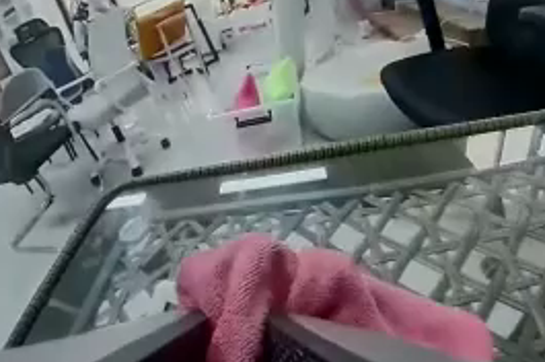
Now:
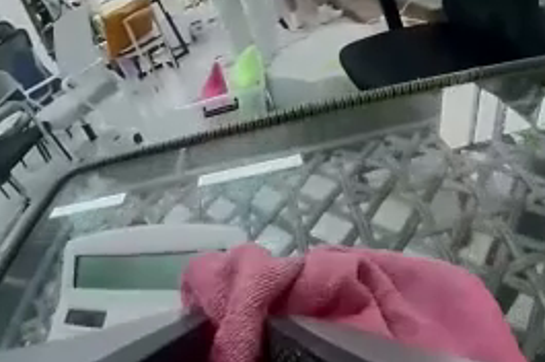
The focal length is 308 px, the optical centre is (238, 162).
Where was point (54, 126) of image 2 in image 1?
[83, 126]
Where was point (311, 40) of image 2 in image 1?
[347, 55]
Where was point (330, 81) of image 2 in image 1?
[367, 97]
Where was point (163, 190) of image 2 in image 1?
[226, 219]
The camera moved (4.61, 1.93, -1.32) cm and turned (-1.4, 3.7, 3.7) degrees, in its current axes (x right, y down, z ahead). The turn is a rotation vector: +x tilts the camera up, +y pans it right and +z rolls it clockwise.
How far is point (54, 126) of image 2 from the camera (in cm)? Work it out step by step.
Match in image 1: (83, 126)
Lens distortion: too large to triangulate
Depth by eye ~ 151.1 cm
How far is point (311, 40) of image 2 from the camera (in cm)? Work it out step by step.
Match in image 1: (347, 55)
Lens distortion: too large to triangulate
Depth by eye ~ 187.2 cm
